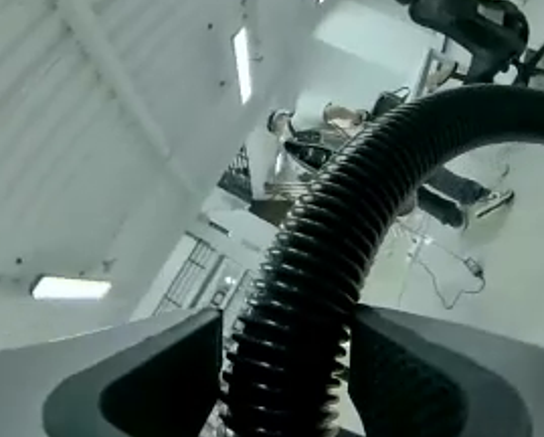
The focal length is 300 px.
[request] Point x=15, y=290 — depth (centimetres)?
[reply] 237.5 cm
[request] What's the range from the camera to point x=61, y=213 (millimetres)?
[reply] 2549 mm
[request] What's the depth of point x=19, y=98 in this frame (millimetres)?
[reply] 1615 mm
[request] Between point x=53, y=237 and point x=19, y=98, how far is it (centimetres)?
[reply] 140.8 cm
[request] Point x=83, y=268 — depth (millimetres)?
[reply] 3225 mm
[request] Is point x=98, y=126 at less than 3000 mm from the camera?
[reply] Yes
